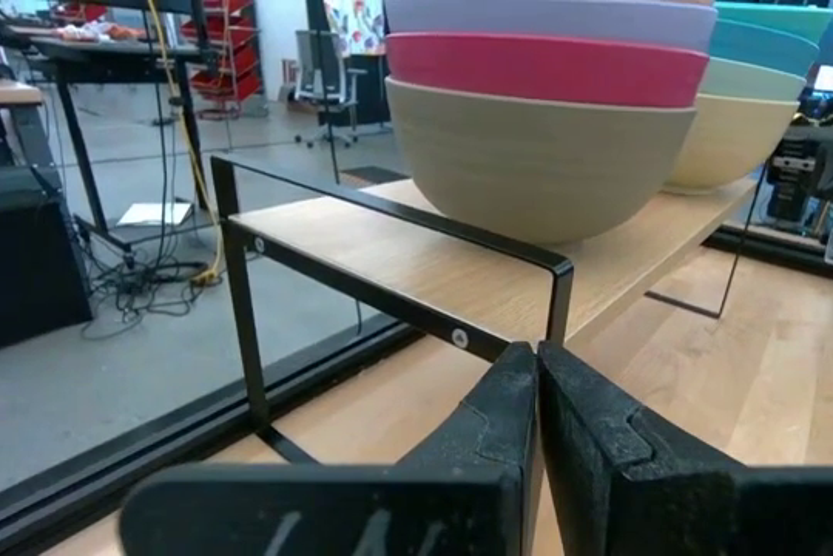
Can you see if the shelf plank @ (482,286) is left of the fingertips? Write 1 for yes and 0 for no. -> 1
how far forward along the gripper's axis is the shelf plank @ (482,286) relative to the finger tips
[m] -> 0.11 meters
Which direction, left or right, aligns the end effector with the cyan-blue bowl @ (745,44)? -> Right
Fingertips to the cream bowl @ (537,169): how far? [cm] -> 11 centimeters
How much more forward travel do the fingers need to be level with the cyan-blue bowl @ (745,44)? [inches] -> 10 inches
